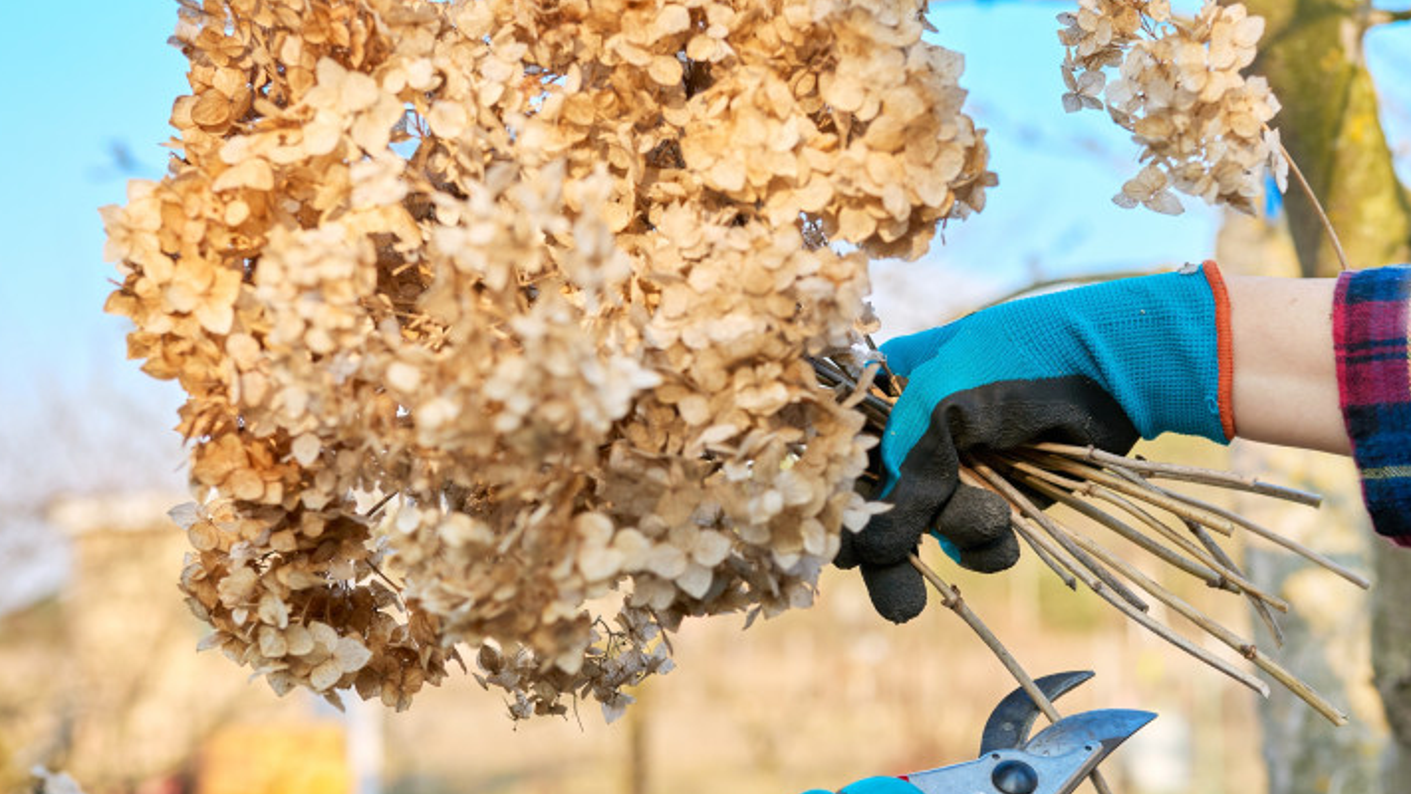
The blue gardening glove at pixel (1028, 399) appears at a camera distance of 569 millimetres.
